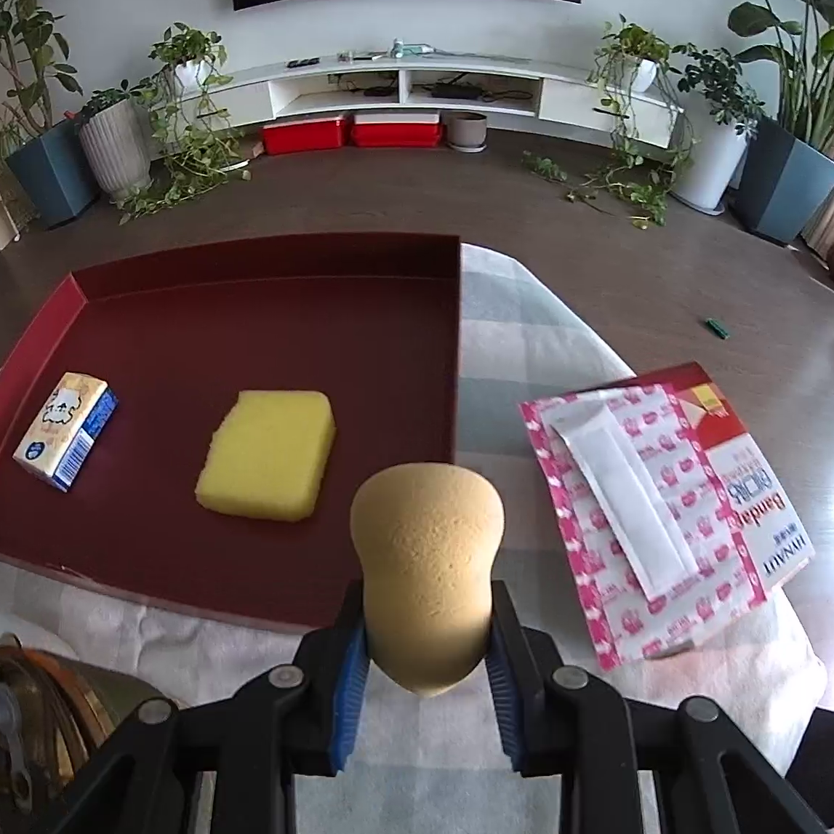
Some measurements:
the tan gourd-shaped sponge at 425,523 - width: 30 millimetres
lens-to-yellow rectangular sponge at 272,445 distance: 208 millimetres
